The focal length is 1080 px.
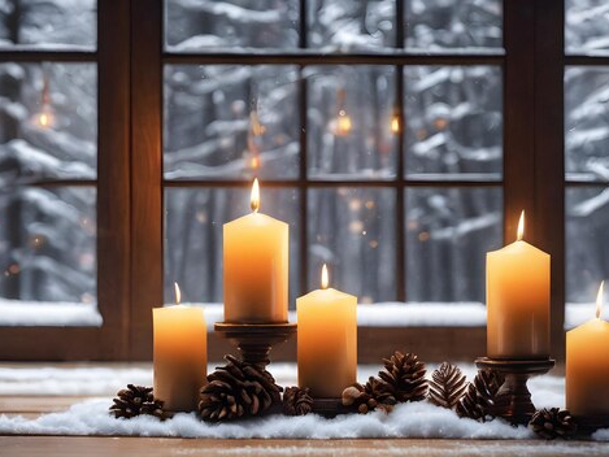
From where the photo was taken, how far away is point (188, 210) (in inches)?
101

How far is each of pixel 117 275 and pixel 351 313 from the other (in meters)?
1.02

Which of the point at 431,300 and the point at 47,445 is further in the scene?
the point at 431,300

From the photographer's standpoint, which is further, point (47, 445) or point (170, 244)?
point (170, 244)

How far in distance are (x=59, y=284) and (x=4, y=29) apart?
2.05 feet

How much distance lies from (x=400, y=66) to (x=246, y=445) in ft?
4.46

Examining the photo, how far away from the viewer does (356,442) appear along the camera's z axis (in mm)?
1486

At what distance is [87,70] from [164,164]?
0.29 metres

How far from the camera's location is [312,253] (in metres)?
2.57

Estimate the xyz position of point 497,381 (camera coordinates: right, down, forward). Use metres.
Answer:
(0.29, 0.23, 1.63)

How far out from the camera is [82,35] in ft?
8.41

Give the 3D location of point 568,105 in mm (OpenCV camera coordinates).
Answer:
(630, -293, 2604)

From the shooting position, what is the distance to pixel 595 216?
2612 millimetres

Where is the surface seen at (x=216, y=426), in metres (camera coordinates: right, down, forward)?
(-0.13, 0.28, 1.55)

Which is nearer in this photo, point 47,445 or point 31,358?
point 47,445

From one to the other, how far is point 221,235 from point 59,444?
1.16 m

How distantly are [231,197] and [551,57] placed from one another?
0.83m

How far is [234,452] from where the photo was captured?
140 centimetres

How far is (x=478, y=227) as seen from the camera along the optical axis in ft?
8.51

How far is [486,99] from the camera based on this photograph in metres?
2.60

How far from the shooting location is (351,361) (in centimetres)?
164
